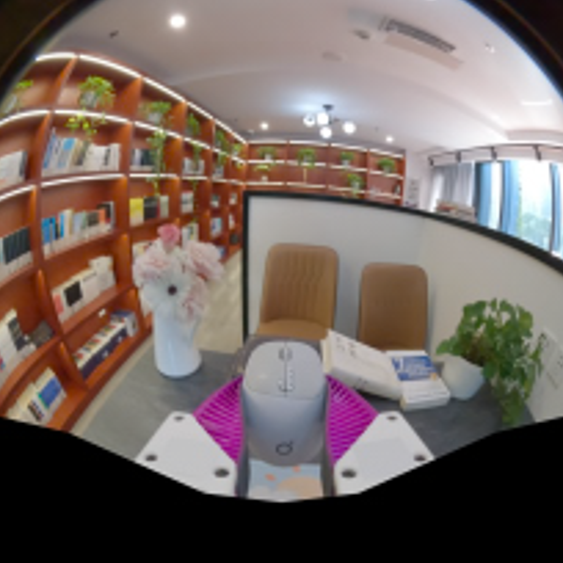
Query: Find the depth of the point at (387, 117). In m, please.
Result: 2.285
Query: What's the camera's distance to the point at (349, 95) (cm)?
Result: 188.8
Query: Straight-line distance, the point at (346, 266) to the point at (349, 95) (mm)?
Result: 1940
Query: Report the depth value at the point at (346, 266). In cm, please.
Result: 146.8
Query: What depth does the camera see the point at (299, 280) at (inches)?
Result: 53.2
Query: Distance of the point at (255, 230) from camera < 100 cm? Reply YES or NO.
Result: NO
